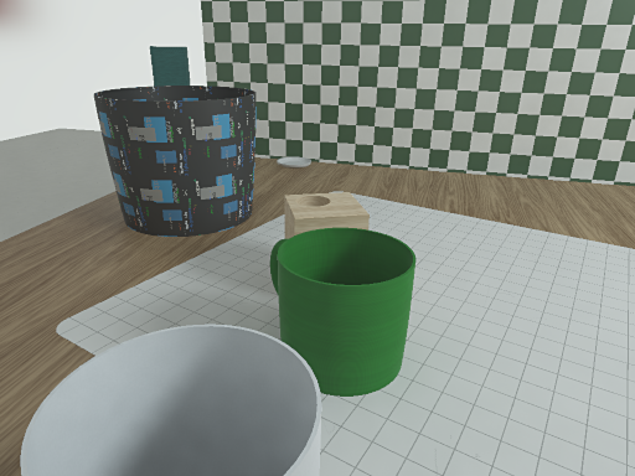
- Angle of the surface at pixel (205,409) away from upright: 2°
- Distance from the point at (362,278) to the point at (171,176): 24.7 cm
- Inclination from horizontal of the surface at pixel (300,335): 89°
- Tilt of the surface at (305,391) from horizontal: 90°
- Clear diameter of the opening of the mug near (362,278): 8.3 cm
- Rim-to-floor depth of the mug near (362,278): 7.4 cm
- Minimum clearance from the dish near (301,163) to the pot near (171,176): 16.6 cm
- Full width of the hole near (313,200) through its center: 3.0 cm
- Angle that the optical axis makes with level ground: 23°
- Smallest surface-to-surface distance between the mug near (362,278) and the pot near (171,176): 17.8 cm
